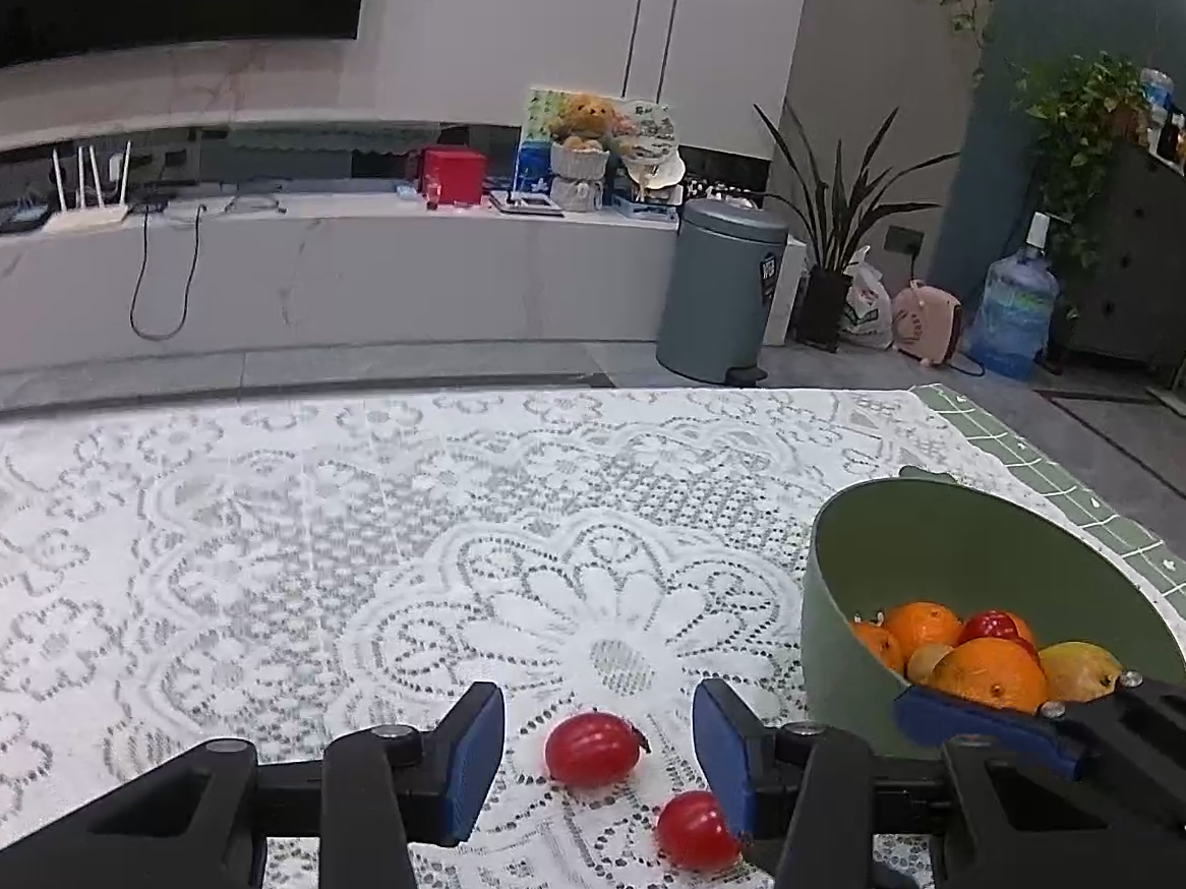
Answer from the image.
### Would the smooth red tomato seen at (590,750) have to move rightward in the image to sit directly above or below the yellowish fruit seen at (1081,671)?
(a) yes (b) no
(a) yes

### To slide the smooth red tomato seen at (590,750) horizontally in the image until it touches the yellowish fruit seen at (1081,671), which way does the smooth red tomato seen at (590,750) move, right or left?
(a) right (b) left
(a) right

